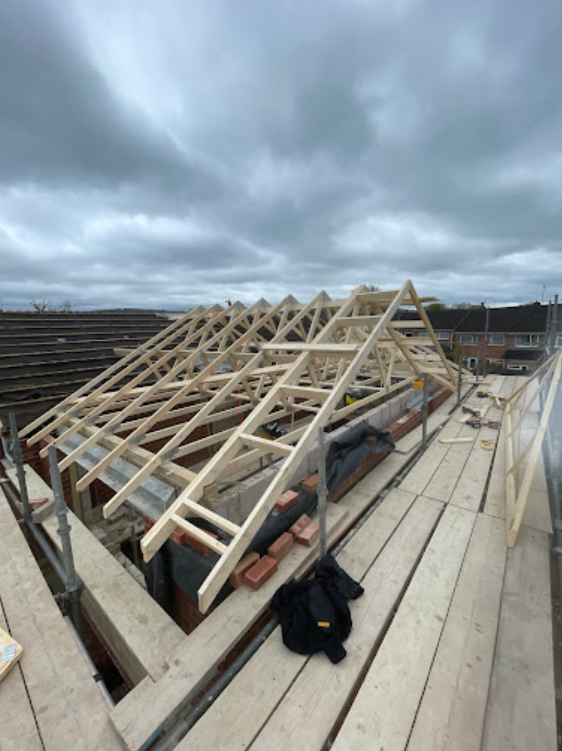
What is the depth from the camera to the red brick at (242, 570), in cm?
283.2
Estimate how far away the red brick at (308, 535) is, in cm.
325.4
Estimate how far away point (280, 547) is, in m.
3.088
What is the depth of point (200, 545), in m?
3.046
